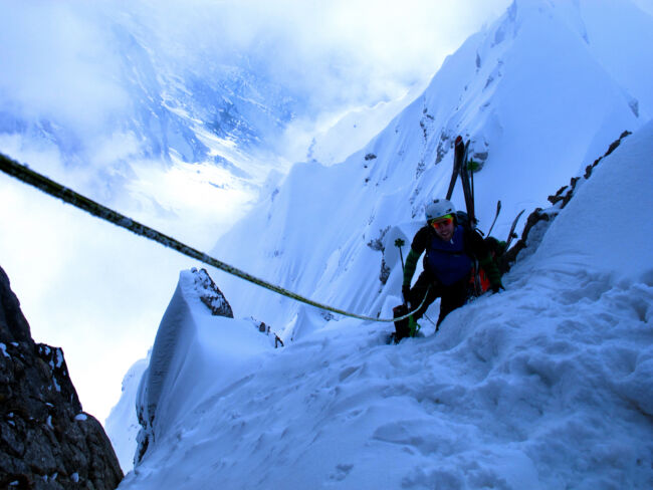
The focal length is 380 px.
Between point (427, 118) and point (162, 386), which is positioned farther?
point (427, 118)

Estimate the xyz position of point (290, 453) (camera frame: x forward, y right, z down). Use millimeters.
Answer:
(2455, -233, 1361)

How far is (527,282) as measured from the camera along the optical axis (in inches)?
145

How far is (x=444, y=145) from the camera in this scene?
23.1 m

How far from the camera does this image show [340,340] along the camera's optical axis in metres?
4.91

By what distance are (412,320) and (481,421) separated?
1.90 m

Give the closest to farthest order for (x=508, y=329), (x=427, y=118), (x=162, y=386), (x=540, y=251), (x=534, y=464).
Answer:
(x=534, y=464)
(x=508, y=329)
(x=540, y=251)
(x=162, y=386)
(x=427, y=118)

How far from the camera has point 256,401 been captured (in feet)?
14.0

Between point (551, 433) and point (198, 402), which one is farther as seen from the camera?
point (198, 402)

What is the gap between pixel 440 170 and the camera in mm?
21500

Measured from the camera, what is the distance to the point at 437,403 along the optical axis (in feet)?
7.72

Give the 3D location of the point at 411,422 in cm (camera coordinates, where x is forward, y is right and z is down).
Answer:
(213, 48, 100)

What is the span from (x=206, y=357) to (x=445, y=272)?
14.8 ft

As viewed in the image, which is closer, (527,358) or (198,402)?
(527,358)

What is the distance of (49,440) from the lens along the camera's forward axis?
321cm

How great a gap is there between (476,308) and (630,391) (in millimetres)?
1516

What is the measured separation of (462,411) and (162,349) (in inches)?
283

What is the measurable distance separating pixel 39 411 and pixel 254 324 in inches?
238

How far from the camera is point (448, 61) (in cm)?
3759

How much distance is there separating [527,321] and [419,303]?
1369mm

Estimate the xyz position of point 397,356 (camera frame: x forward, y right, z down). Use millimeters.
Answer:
(3250, 612, 968)

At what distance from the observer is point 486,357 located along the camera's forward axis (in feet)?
8.72

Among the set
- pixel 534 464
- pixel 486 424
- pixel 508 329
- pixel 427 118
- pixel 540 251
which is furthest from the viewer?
pixel 427 118
